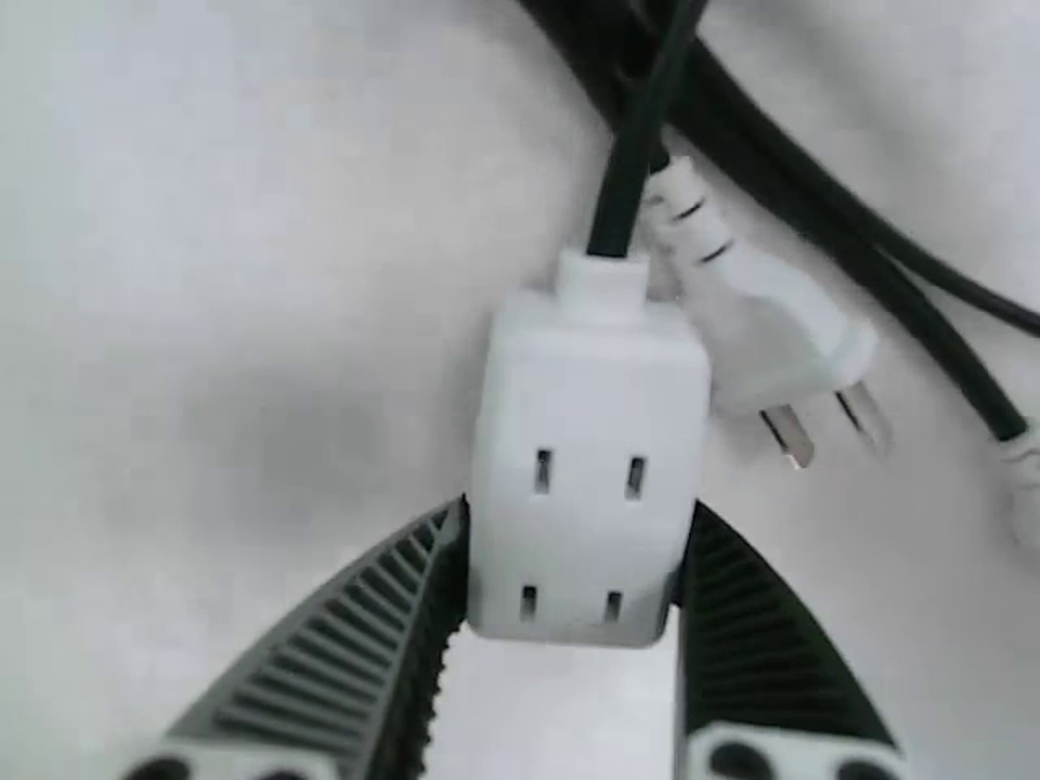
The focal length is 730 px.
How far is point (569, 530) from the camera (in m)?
0.103
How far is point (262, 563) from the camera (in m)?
0.143
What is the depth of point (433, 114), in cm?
10.1
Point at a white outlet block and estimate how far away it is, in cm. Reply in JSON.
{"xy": [589, 408], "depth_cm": 9.7}
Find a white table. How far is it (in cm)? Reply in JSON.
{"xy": [197, 244], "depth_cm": 10.9}
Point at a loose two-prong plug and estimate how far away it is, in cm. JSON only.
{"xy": [779, 340], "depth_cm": 11.4}
